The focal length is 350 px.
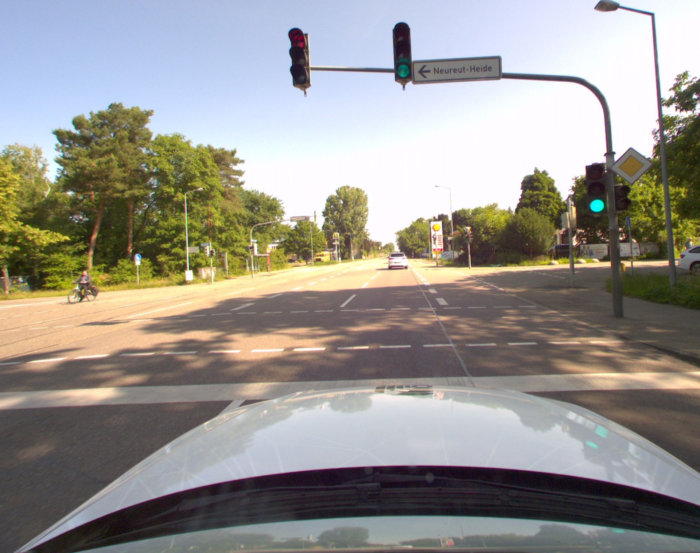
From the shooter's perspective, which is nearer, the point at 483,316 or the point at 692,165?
the point at 483,316

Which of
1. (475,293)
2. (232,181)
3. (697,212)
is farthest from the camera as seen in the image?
(232,181)

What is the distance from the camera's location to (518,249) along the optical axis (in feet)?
102

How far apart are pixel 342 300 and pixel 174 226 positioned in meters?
29.7

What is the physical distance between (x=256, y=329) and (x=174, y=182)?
35.3 meters

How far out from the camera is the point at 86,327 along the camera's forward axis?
1070 cm

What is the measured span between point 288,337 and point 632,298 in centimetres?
1022

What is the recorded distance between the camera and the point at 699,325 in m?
6.05

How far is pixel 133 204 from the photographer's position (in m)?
40.9

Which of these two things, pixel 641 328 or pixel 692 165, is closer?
pixel 641 328

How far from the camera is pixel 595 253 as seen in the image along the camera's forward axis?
2963 cm

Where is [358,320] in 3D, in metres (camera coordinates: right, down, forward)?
(0.26, 1.01, 8.48)

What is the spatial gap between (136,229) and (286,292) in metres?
33.7

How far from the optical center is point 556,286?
537 inches

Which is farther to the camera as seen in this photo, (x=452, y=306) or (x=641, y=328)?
(x=452, y=306)

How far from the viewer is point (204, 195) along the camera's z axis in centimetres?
3984

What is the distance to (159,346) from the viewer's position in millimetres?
6966

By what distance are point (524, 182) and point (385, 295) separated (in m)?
31.8

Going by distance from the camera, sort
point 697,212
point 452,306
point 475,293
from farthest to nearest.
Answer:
point 697,212 → point 475,293 → point 452,306

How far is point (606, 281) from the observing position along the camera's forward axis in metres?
12.7

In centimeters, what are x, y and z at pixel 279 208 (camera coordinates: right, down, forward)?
(-1181, -1186, 6376)

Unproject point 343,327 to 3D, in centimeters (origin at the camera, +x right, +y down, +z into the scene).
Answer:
(-7, 105, 762)

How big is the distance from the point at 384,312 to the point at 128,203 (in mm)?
35756
